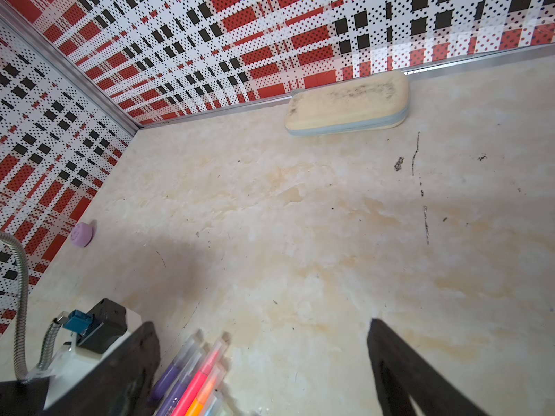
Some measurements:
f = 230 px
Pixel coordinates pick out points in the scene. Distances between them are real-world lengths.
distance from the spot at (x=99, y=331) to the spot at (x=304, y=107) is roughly 14 inches
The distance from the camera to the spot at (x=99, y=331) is 8 inches.
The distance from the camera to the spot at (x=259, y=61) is 19 inches.
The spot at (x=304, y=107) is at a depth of 14 inches.
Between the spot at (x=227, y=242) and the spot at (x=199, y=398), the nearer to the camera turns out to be the spot at (x=199, y=398).
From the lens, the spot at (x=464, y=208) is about 10 inches away.
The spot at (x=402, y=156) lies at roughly 12 inches from the camera.
